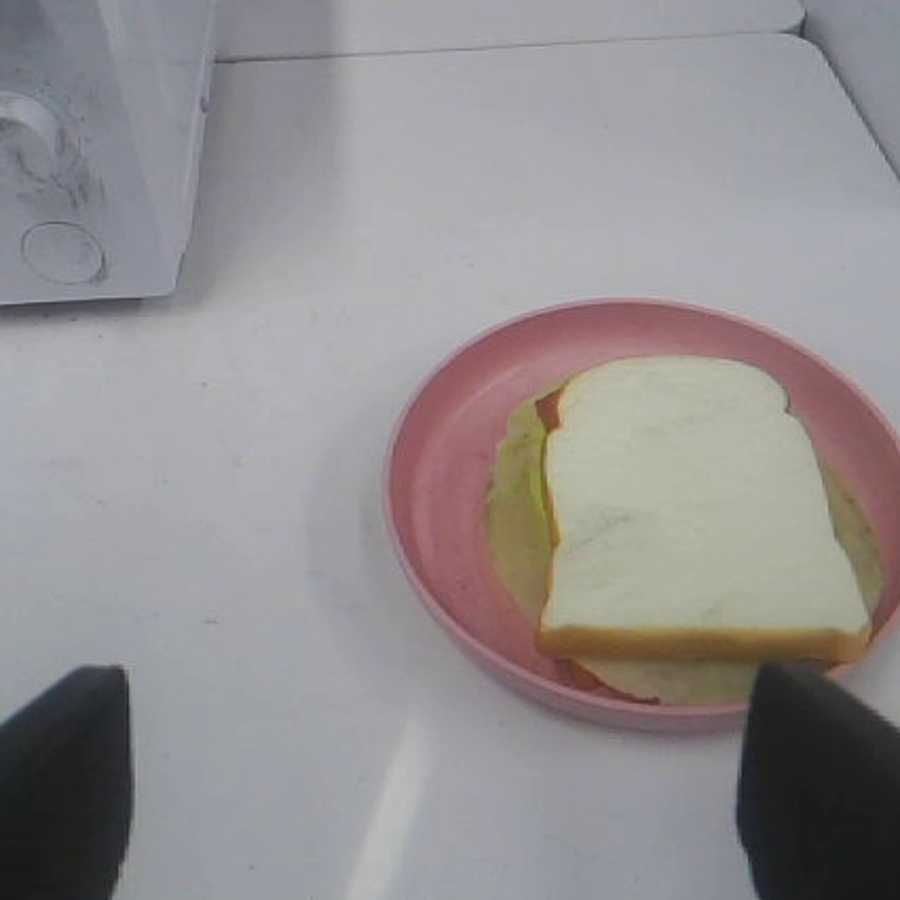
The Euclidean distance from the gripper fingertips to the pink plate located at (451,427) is 34.4 centimeters.
